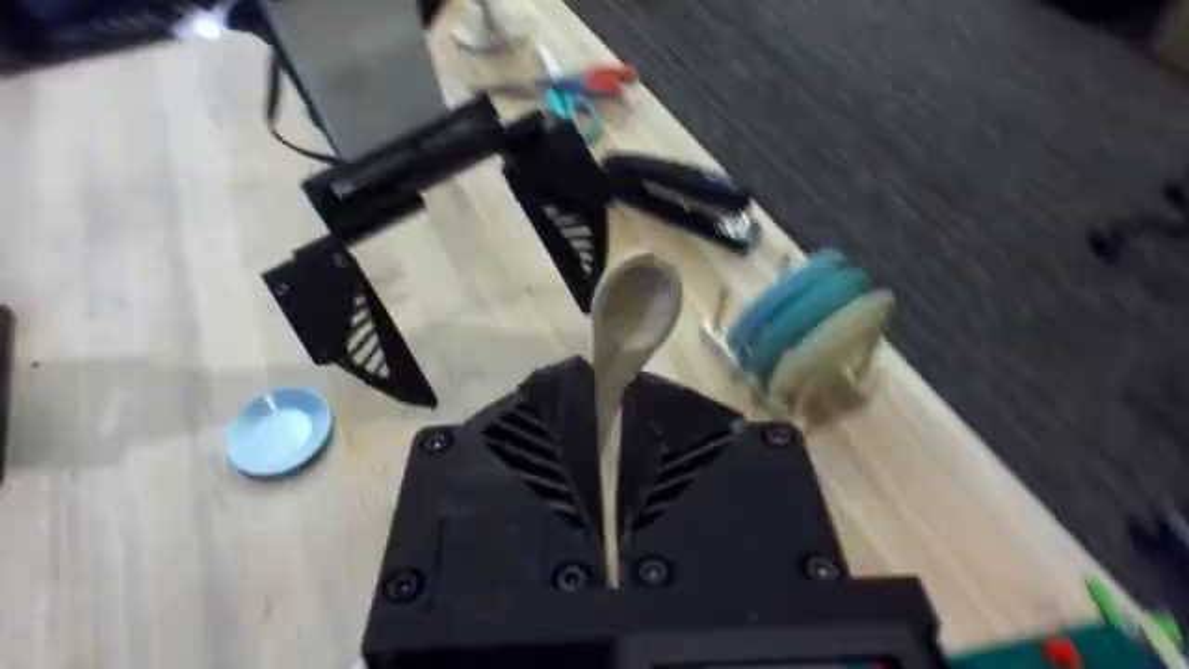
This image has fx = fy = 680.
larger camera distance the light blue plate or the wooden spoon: the light blue plate
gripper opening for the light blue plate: 82 millimetres
